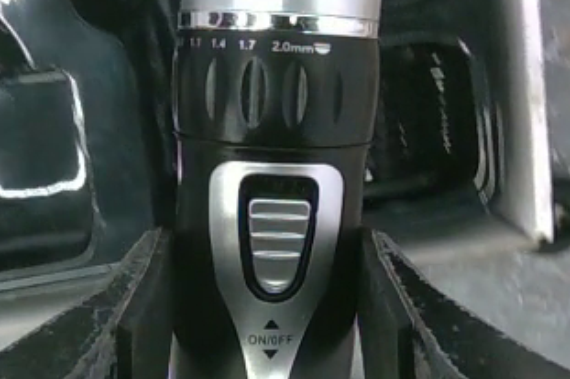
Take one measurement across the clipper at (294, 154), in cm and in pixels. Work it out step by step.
Actual size ≈ 3.4 cm
Endpoints: (179, 144), (363, 161)
Apparent size = √((363 - 179)² + (161 - 144)²) = 185 px
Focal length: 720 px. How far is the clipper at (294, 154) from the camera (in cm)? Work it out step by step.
Depth = focal length × actual size / apparent size = 720 × 3.4 / 185 = 13.2 cm
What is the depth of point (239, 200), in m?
0.125
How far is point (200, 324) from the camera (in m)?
0.111
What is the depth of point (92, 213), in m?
0.230
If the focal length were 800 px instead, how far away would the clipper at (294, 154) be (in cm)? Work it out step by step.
Depth = focal length × actual size / apparent size = 800 × 3.4 / 185 = 14.7 cm
